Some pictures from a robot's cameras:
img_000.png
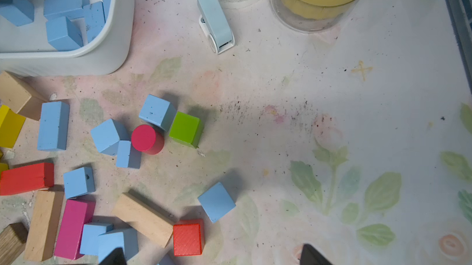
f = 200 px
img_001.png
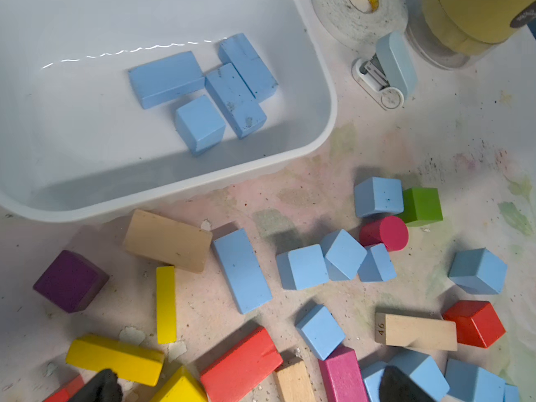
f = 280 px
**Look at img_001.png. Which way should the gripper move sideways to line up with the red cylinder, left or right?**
Right.

